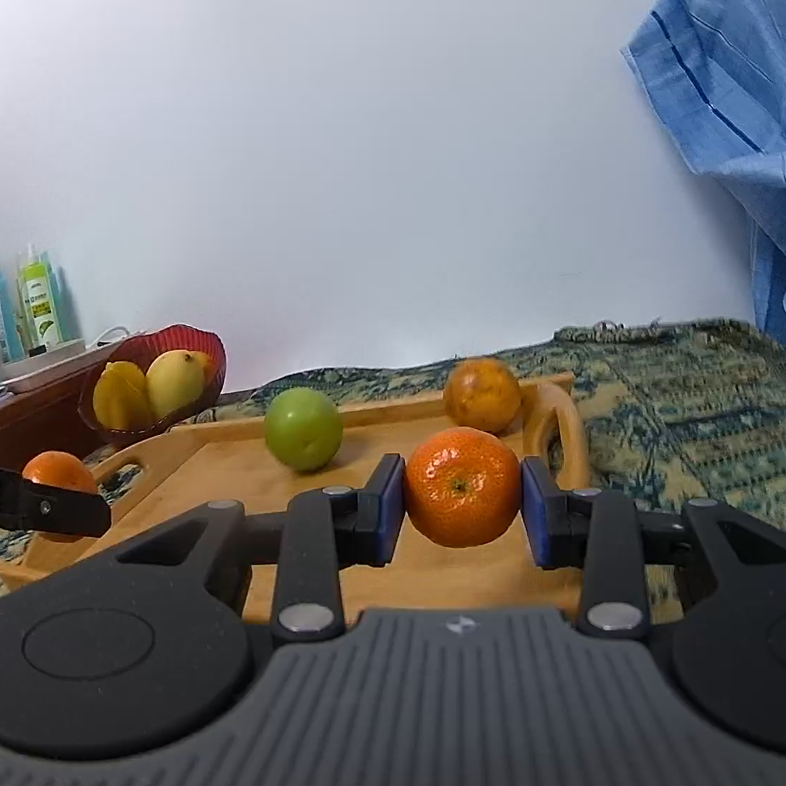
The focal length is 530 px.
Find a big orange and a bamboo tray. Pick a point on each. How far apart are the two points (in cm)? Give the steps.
Big orange: pixel (463, 476), depth ≈ 13.0 cm
Bamboo tray: pixel (195, 463), depth ≈ 41.4 cm
Difference across the image ≈ 24.8 cm
Depth difference = 41.4 − 13.0 = 28.4 cm
Straight-line distance = √(difference across the image² + depth difference²) = √(24.8² + 28.4²) = 37.7 cm
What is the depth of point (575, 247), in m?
0.740
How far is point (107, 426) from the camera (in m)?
0.534
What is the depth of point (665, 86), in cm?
63.7
